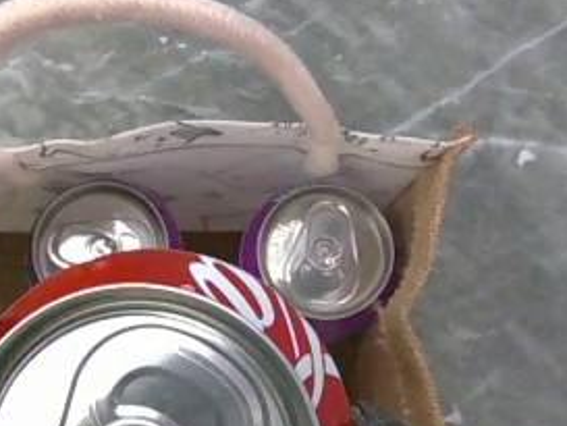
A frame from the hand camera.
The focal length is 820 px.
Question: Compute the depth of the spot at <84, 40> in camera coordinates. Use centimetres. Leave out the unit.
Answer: 46.0

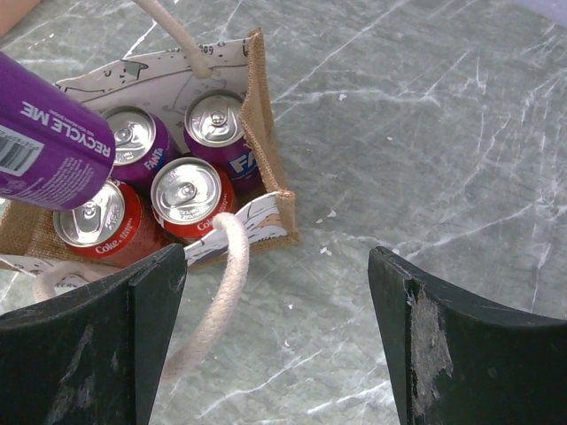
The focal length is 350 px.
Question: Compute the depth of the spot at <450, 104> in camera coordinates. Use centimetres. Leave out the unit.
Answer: 41.9

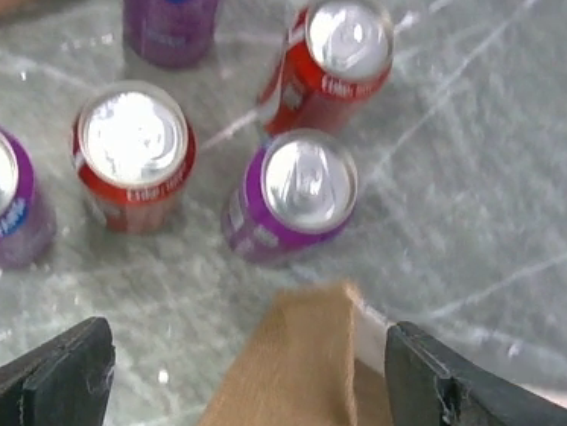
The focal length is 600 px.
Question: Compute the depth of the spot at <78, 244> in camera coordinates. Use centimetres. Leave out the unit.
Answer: 39.6

